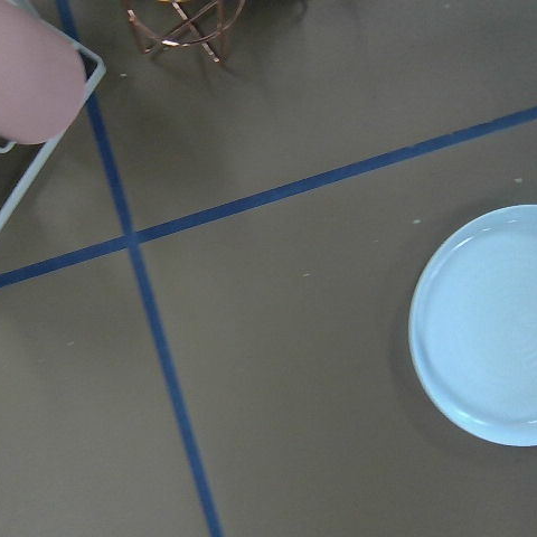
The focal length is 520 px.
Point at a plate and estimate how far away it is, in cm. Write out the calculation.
Position in the image: (501, 312)
Endpoints: (501, 209), (501, 443)
Size in the image = 443 - 209 = 234 px
Real size ≈ 18.2 cm
Distance from the camera = focal length * real size / size in the image = 520 * 18.2 / 234 = 40.4 cm
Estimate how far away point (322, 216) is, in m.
0.413
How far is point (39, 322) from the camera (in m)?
0.405
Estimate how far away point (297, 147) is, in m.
0.412
